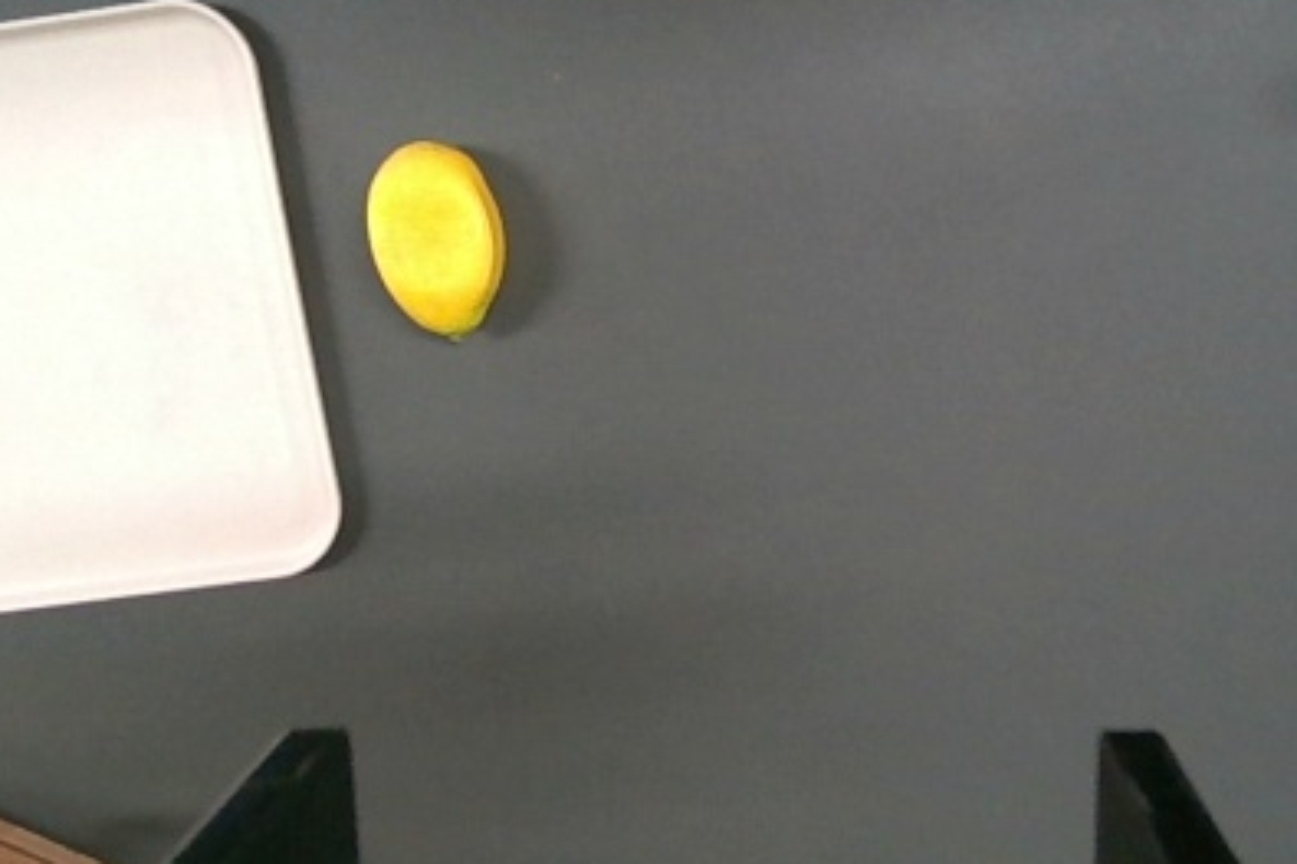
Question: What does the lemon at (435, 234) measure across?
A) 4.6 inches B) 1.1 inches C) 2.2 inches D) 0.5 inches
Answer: C) 2.2 inches

